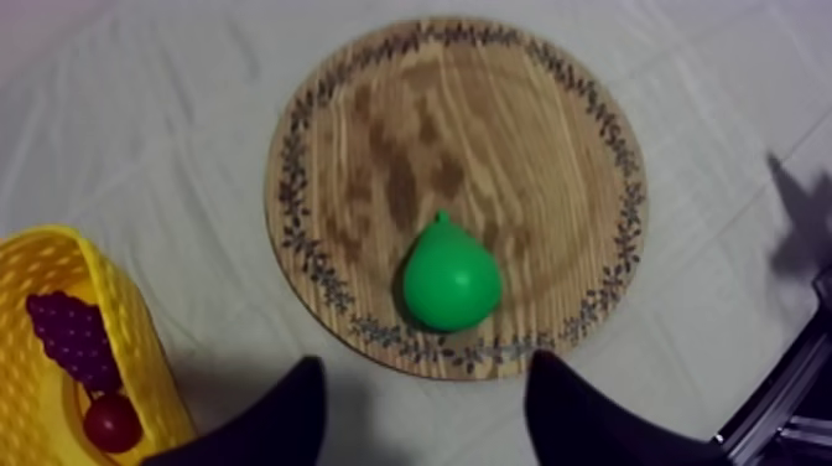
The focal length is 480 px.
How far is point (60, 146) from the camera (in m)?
0.41
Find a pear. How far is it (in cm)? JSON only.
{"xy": [450, 279], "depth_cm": 32.6}
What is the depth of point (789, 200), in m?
0.40
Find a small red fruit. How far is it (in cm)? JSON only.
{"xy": [112, 423], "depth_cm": 30.8}
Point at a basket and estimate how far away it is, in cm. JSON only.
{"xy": [125, 335], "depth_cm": 26.2}
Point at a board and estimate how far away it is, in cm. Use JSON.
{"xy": [520, 138], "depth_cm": 40.2}
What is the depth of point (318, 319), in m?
0.36
